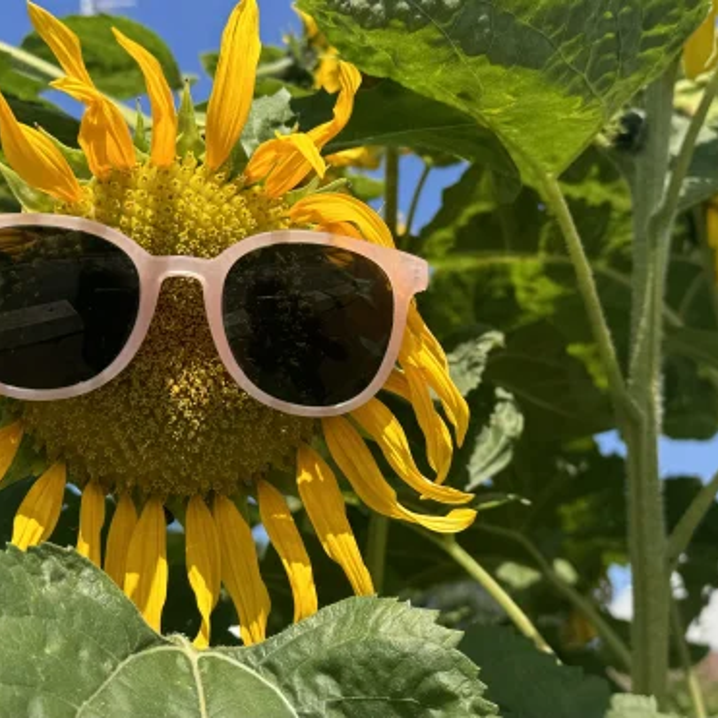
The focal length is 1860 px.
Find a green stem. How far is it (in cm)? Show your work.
Position in the image: (647, 399)
Endpoints: (647, 689), (670, 68)
Apparent size = sqrt((670 - 647)^2 + (689 - 68)^2) = 621 px
Actual size: about 23.2 cm
Distance from the camera = focal length * actual size / apparent size = 1860 * 23.2 / 621 = 69.5 cm
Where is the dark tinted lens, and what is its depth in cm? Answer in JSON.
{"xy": [45, 304], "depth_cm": 55.9}
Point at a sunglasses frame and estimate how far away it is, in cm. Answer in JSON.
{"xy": [149, 291], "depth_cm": 55.3}
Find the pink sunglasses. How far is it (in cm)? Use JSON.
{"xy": [111, 293], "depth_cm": 55.5}
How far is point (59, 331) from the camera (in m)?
0.557
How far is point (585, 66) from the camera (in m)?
0.580
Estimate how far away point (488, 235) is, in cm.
80.9
